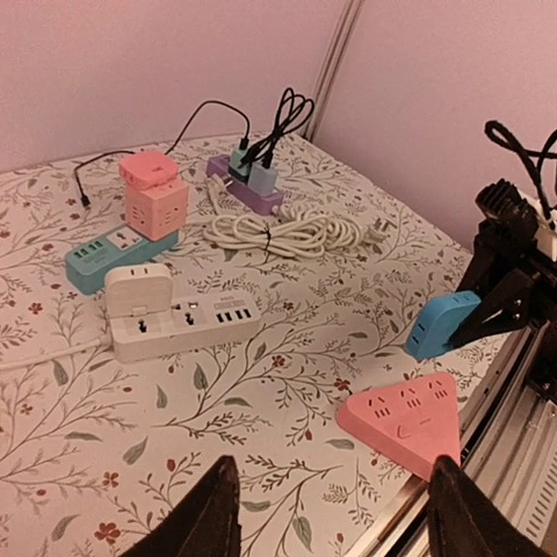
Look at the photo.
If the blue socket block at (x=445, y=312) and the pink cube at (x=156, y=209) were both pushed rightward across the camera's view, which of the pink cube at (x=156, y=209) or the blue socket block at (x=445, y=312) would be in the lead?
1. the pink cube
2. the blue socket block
2
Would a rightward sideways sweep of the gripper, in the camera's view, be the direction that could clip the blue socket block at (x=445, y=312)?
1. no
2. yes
2
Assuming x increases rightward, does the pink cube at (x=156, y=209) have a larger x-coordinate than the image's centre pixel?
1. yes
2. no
2
